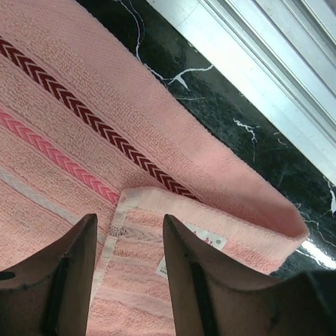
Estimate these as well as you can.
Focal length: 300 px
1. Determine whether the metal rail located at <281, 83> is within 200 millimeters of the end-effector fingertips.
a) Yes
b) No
a)
